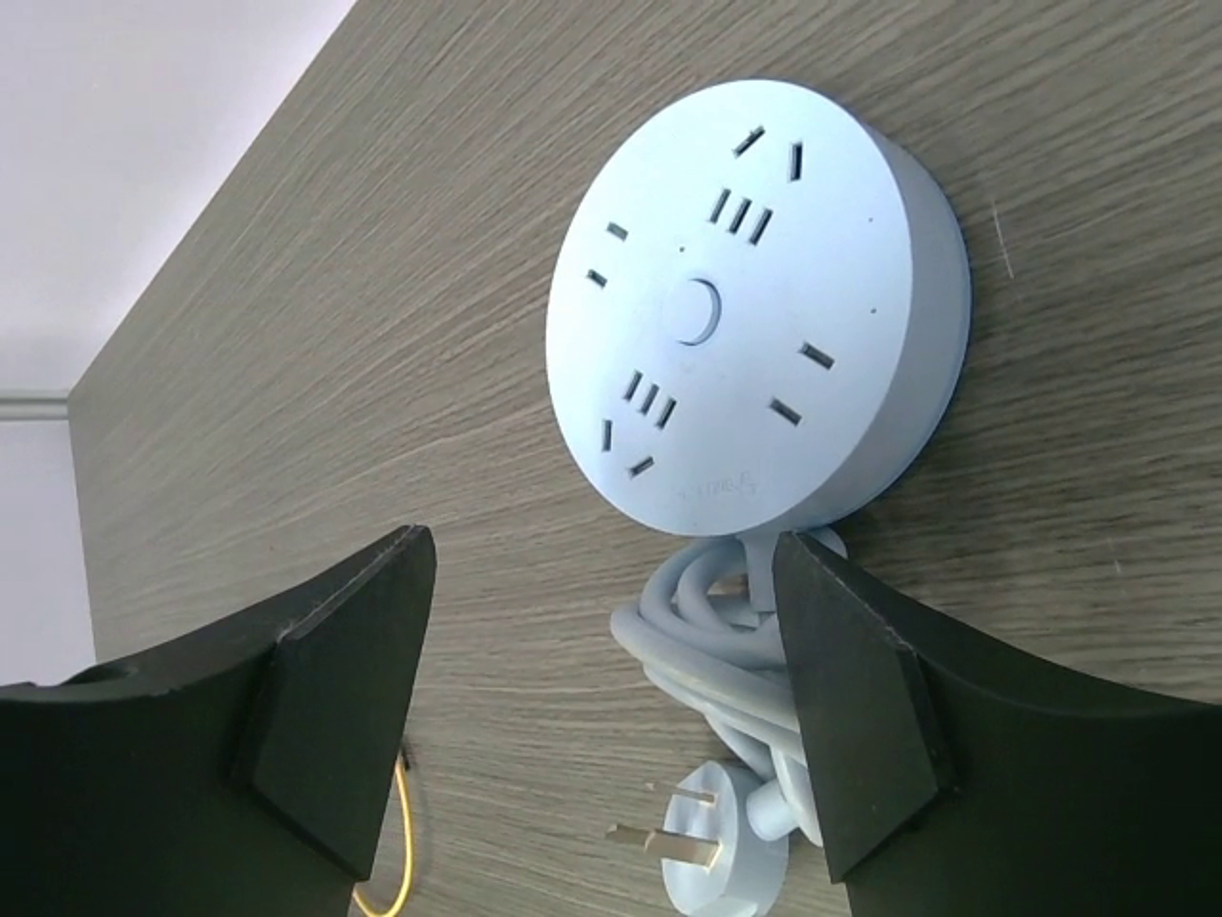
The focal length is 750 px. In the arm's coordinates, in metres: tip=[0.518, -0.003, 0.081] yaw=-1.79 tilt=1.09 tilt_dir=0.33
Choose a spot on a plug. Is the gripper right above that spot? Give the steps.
Plug: at (722, 870)
Where the gripper would land: (691, 536)
Gap right in the image ≈ 0.004 m
Gap up in the image ≈ -0.079 m
Image right, in the arm's axes = (cos(yaw), sin(yaw)) = (cos(-1.79), sin(-1.79)) = (-0.217, -0.976)
Image up, in the arm's axes = (-sin(yaw), cos(yaw)) = (0.976, -0.217)
Move = gap right × image right + gap up × image up = 0.004 × (-0.217, -0.976) + (-0.079) × (0.976, -0.217) = (-0.078, 0.013) m
New position = tip + move = (0.518, -0.003) + (-0.078, 0.013) = (0.440, 0.010) m
Length of the move = √((-0.078)² + 0.013²) = 0.079 m
Lined up (within 0.02 m)? 0.079 ≥ 0.02, so no
